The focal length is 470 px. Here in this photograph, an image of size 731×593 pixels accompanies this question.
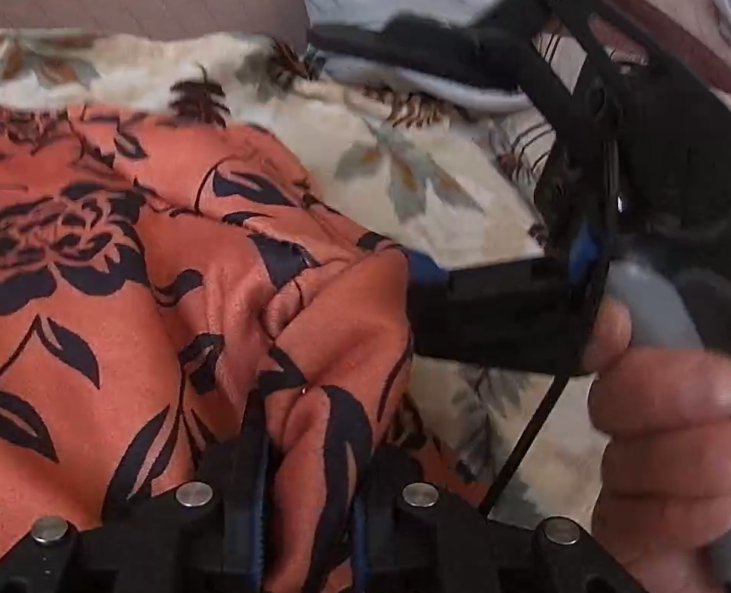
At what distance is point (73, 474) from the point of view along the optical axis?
0.296 ft

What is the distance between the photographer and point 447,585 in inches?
2.30

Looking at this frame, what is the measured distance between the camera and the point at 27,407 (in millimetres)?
94

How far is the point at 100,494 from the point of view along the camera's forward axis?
0.091 meters

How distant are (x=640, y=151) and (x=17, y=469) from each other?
0.182 m

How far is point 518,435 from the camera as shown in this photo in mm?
265

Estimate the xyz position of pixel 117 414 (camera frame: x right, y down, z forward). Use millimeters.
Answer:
(-61, 30, 102)

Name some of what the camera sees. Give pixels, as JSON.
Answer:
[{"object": "orange garment", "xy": [58, 311]}]

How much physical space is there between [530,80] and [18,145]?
8.37 inches

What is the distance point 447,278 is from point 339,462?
3.90 inches

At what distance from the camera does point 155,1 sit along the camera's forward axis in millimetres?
368

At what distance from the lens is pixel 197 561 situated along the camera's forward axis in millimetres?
64

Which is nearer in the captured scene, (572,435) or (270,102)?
(572,435)

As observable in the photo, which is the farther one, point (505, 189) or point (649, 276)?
point (505, 189)

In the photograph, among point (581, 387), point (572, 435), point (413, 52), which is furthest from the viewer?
point (581, 387)

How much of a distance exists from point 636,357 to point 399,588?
83 millimetres

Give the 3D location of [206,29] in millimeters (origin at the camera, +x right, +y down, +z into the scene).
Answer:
(-160, -287, 418)

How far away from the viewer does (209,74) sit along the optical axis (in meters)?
0.317
